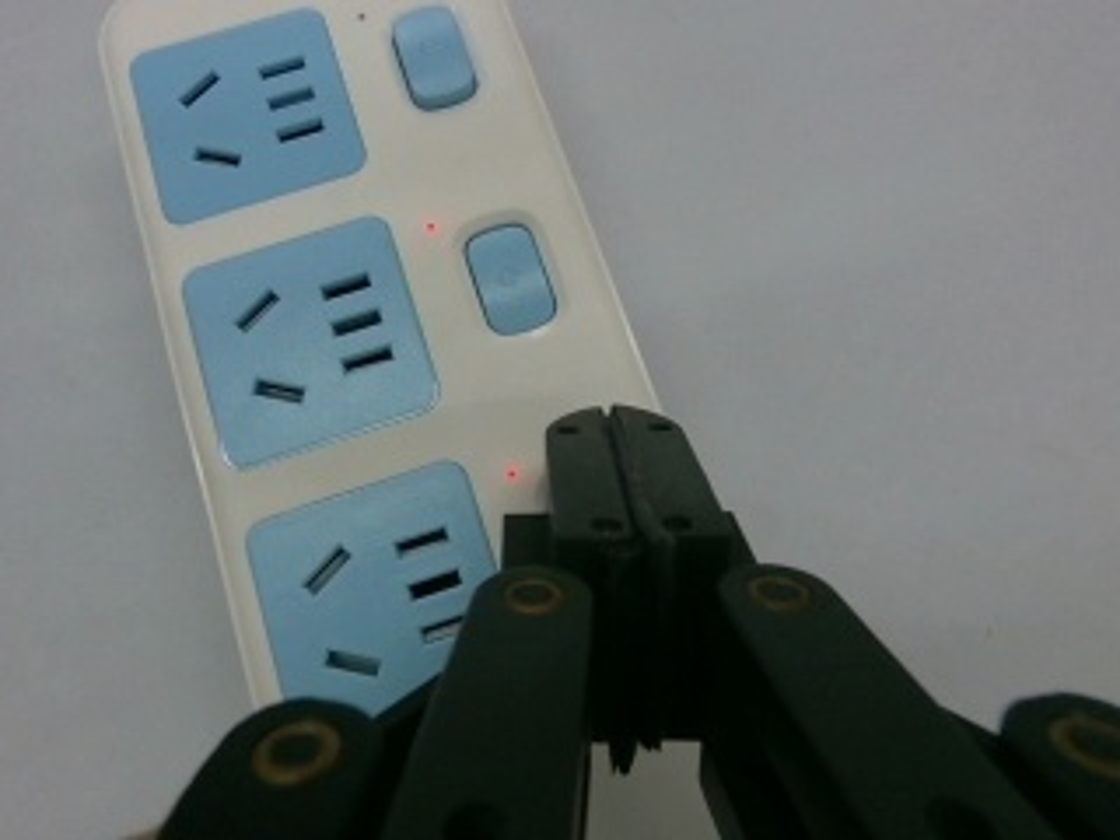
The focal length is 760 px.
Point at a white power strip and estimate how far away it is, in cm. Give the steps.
Pixel: (393, 323)
Edges: (177, 373), (606, 269)
Span in the image = √((606 - 177)² + (373 - 269)²) = 441 px
Real span ≈ 6.9 cm
Depth = focal length · real span / span in the image = 760 · 6.9 / 441 = 11.9 cm
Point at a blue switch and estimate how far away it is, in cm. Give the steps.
Pixel: (428, 43)
Edges: (405, 67), (468, 46)
Span in the image = √((468 - 405)² + (67 - 46)²) = 66 px
Real span ≈ 1.1 cm
Depth = focal length · real span / span in the image = 760 · 1.1 / 66 = 12.7 cm
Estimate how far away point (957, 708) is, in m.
0.136
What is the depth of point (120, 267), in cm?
15.2
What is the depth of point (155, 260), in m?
0.122
